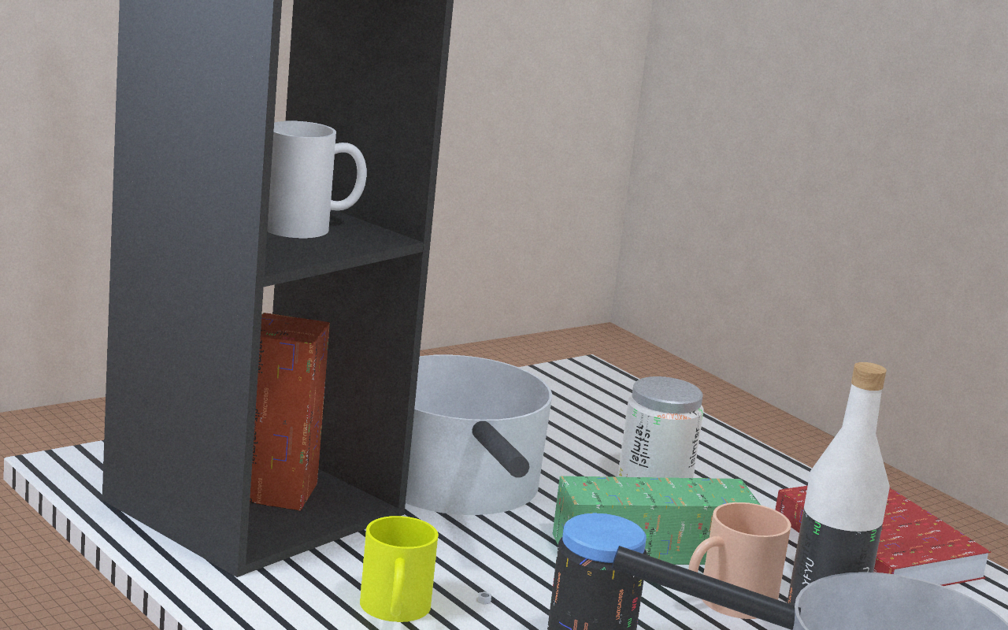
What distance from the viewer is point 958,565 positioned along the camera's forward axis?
1.92 metres

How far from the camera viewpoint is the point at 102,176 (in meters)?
4.35

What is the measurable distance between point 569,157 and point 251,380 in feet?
11.79

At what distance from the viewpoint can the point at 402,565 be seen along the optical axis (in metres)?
1.68

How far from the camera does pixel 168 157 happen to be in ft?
5.65

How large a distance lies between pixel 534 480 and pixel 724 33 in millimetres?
3202

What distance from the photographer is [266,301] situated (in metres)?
4.76

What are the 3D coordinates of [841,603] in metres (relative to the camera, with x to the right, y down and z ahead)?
(0.318, 0.272, 1.669)

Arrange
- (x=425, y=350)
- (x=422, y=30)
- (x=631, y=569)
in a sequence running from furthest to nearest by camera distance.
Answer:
(x=425, y=350), (x=422, y=30), (x=631, y=569)

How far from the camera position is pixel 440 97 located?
1.79 meters

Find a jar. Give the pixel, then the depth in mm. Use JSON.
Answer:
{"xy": [661, 429], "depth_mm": 2010}

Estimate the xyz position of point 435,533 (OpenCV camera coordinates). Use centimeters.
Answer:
(-6.7, 21.4, 173.1)

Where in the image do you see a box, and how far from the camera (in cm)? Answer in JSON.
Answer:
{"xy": [288, 410], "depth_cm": 187.0}

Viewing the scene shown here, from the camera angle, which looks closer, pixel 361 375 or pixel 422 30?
pixel 422 30

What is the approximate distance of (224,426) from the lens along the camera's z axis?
174.0 cm

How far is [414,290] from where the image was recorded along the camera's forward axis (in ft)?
6.10

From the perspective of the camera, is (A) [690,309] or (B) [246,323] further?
(A) [690,309]

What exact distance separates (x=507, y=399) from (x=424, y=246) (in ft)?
1.07

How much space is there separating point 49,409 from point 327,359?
2656mm
